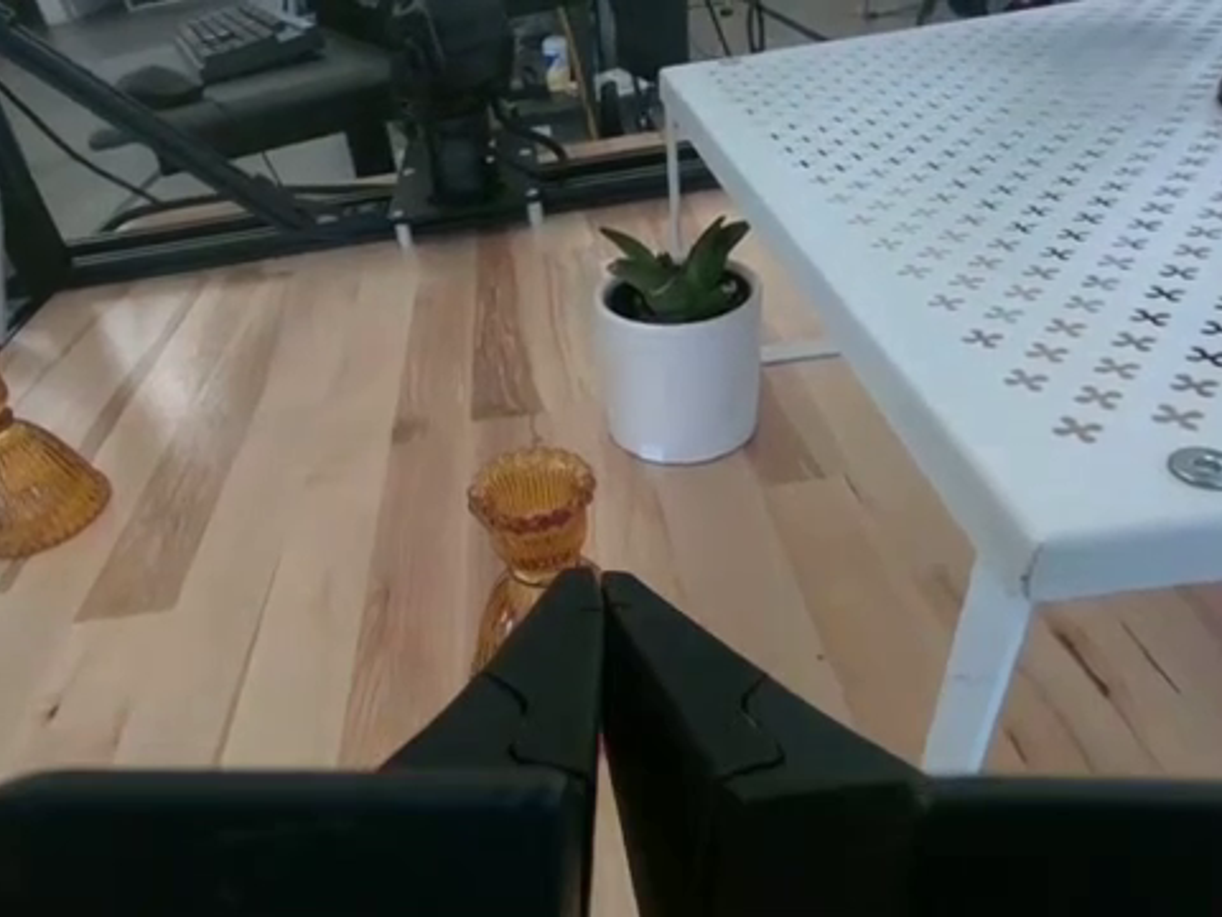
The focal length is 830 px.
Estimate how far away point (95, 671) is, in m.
0.335
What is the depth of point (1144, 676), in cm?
26.7
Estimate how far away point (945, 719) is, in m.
0.162
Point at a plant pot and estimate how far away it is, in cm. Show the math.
Pixel: (681, 370)
Edge pixels: (599, 362), (759, 362)
Size in the image = 759 − 599 = 160 px
Actual size ≈ 7.2 cm
Distance from the camera = focal length × actual size / size in the image = 830 × 7.2 / 160 = 37.4 cm
